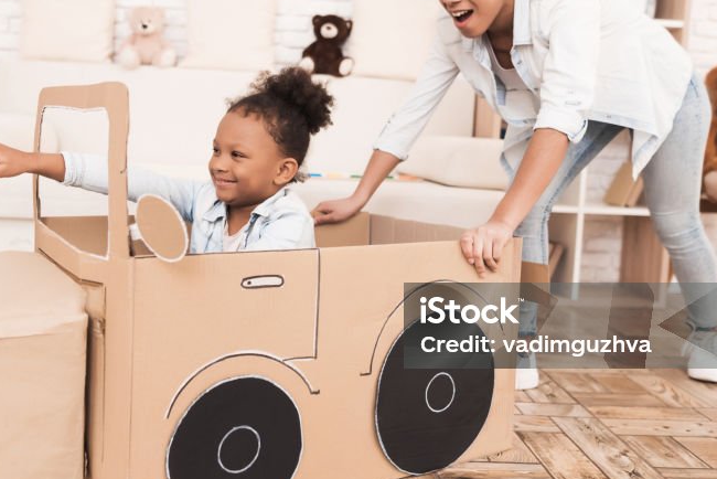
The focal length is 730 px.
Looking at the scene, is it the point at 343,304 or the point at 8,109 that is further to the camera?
the point at 8,109

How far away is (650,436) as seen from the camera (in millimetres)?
1385

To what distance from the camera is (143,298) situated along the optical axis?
2.58 feet

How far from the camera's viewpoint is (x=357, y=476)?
1.04 meters

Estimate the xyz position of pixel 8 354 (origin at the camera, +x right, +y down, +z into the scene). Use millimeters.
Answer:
(-393, 130, 790)

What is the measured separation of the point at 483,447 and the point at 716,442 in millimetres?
468

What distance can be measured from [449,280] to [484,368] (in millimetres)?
167

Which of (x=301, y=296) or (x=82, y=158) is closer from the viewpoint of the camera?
(x=301, y=296)

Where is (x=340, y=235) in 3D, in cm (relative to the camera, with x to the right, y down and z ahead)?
(-4, -1, 144)

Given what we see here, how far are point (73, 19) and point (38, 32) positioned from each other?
5.4 inches

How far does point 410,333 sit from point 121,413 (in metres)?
0.42

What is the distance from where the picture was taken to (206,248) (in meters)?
1.23

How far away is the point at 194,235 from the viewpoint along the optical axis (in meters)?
1.23

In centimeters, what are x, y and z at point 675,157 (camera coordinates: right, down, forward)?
(65, -17, 155)

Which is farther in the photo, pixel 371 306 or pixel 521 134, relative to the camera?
pixel 521 134

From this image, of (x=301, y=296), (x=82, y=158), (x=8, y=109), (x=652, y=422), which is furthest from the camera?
(x=8, y=109)

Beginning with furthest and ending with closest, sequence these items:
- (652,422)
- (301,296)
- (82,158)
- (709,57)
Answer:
(709,57)
(652,422)
(82,158)
(301,296)

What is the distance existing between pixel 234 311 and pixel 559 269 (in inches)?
82.1

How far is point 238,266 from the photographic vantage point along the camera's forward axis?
86cm

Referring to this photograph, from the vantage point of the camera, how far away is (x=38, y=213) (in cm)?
114

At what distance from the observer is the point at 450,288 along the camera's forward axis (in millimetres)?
1075

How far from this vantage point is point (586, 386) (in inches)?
65.2

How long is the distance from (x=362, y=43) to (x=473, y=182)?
821 millimetres
